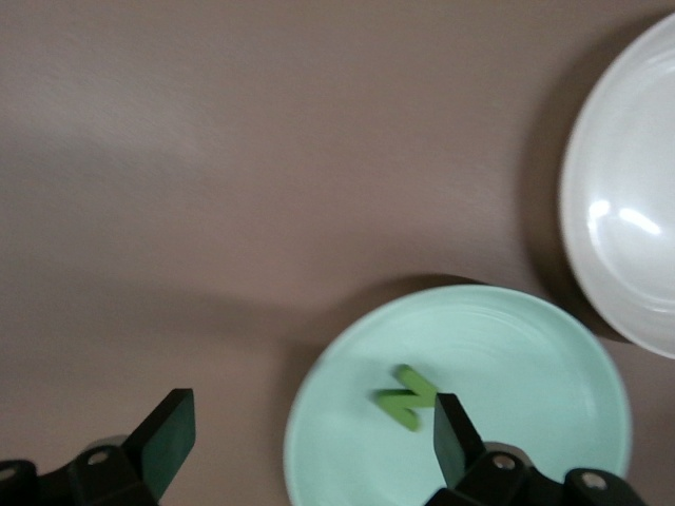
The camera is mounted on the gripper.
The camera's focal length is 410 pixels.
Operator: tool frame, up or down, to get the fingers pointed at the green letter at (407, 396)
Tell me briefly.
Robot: It's down in the gripper's frame.
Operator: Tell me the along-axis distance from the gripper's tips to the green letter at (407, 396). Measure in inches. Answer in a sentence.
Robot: In the pointing direction, the distance still to close between the jaws and the green letter at (407, 396) is 2.7 in.
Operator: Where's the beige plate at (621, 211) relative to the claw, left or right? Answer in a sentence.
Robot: Compared with the jaws, the beige plate at (621, 211) is off to the right.
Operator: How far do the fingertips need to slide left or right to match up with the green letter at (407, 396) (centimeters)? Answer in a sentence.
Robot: Measured left/right from the fingertips, the green letter at (407, 396) sits 4.8 cm right.
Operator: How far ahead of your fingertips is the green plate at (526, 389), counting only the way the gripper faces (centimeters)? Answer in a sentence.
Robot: To be level with the green plate at (526, 389), the gripper must still advance 8.5 cm.
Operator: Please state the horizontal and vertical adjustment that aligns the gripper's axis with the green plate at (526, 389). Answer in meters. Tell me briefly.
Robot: Shift 0.125 m right and 0.027 m down.
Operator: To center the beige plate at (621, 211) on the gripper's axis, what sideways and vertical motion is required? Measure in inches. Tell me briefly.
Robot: Move 6.9 in right and 3.2 in up.
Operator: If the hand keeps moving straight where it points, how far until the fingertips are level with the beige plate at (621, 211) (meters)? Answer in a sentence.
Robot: The approach depth from the fingertips to the beige plate at (621, 211) is about 0.080 m.
